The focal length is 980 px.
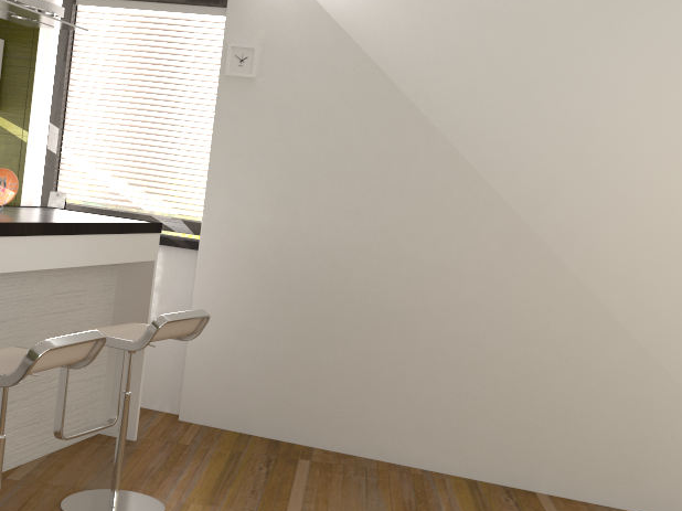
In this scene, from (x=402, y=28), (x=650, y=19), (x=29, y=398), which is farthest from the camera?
(x=402, y=28)

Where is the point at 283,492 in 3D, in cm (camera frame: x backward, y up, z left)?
(-453, -109, 27)

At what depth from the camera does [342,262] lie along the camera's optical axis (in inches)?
208

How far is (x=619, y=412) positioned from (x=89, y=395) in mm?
2667

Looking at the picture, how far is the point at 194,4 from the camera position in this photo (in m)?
5.78

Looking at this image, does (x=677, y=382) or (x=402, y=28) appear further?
(x=402, y=28)

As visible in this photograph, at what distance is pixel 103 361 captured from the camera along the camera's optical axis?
5.06 m

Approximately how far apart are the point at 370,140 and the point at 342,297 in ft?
2.81

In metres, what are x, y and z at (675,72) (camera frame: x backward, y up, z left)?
(-4.78, 0.90, -1.65)

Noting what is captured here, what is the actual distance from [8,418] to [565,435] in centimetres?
269

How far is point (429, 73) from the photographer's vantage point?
512cm

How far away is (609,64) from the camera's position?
16.0ft

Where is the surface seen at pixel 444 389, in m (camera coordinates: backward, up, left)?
(-5.15, -0.70, -0.54)

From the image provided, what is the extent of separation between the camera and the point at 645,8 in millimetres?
4812

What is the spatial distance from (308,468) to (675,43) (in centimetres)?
279

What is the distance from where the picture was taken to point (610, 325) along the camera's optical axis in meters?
4.91

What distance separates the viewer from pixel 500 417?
200 inches

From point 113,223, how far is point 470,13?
83.4 inches

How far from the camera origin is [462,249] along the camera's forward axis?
5105 millimetres

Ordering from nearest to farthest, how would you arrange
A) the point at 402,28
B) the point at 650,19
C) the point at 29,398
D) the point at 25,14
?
the point at 25,14 < the point at 29,398 < the point at 650,19 < the point at 402,28

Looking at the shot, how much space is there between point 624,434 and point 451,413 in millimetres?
870

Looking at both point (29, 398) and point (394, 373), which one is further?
point (394, 373)

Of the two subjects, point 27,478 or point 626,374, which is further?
point 626,374
